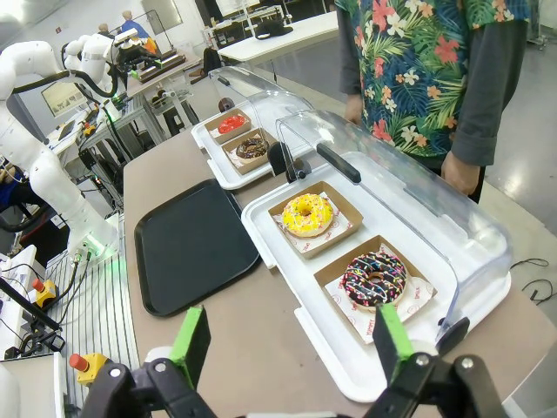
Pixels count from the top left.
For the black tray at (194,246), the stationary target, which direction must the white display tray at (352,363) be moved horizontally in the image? left
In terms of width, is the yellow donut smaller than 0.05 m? no
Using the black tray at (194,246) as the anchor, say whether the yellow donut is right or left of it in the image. right
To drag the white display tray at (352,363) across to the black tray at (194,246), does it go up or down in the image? up
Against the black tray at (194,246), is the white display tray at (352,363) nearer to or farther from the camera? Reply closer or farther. closer
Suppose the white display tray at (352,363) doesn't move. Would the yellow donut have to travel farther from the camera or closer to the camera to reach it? closer
